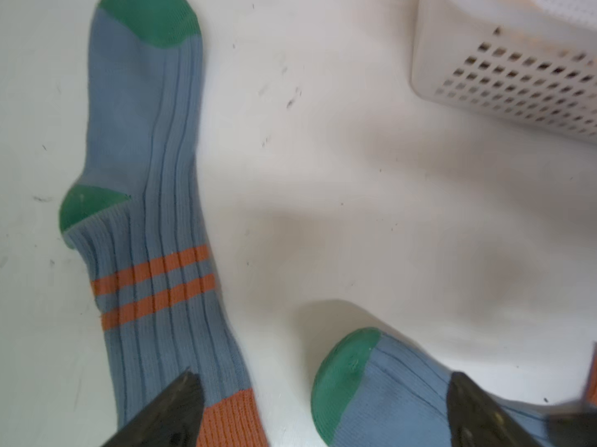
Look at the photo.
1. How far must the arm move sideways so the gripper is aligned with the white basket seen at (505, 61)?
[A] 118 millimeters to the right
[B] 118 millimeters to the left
A
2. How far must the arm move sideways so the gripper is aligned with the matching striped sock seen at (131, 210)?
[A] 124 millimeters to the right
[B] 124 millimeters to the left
B
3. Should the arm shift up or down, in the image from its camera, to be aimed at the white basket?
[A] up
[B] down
A
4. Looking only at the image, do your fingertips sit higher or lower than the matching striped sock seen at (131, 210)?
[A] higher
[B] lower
B
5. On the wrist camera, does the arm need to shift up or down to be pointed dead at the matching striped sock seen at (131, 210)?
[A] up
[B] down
A
